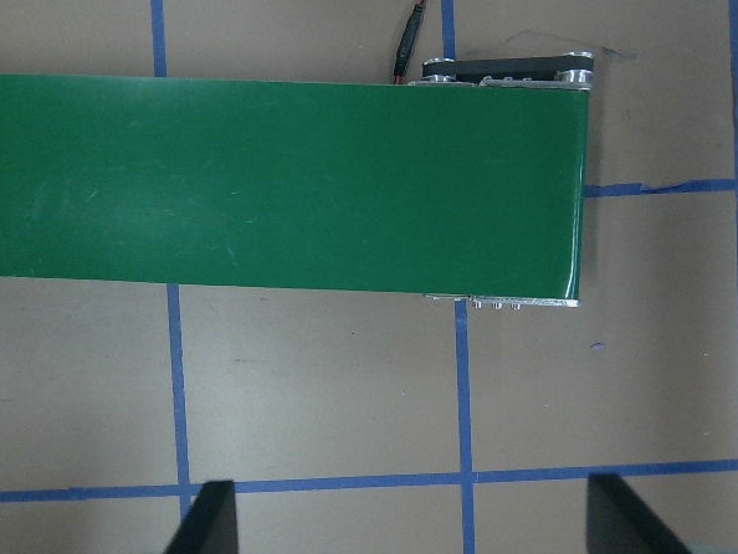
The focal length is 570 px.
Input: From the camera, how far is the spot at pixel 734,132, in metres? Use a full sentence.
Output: The estimated depth of the spot at pixel 734,132 from the camera is 0.482 m.
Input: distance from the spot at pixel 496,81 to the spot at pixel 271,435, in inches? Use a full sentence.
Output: The distance from the spot at pixel 496,81 to the spot at pixel 271,435 is 13.5 in.
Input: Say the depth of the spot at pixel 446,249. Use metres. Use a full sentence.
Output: From the viewpoint of this photo, the spot at pixel 446,249 is 0.427 m away.
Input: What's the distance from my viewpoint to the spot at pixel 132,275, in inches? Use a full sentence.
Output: The camera sees the spot at pixel 132,275 at a depth of 16.8 in.
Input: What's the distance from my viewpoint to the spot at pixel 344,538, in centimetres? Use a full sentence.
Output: The spot at pixel 344,538 appears at a camera distance of 51.0 cm.
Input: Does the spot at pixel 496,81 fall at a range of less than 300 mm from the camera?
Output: no
